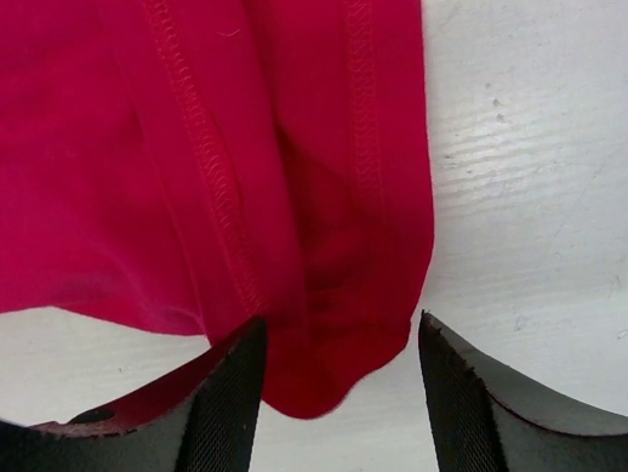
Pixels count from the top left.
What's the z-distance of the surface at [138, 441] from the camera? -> 0.061 m
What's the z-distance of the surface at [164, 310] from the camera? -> 0.150 m
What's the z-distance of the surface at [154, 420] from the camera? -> 0.072 m
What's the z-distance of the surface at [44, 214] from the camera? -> 0.146 m
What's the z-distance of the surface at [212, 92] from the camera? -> 0.134 m
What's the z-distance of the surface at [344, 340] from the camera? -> 0.164 m
